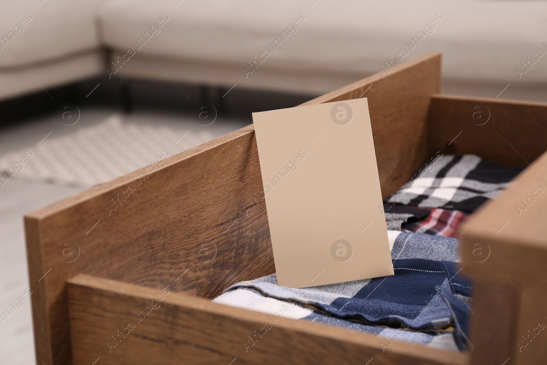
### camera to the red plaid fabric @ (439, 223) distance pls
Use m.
around 1.016m

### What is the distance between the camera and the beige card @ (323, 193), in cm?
around 84.9cm

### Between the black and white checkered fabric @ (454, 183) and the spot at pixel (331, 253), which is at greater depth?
the black and white checkered fabric @ (454, 183)

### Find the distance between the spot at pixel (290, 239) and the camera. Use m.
around 0.838m

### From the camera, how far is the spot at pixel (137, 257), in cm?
around 73.6cm

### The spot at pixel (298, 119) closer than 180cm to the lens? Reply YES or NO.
YES

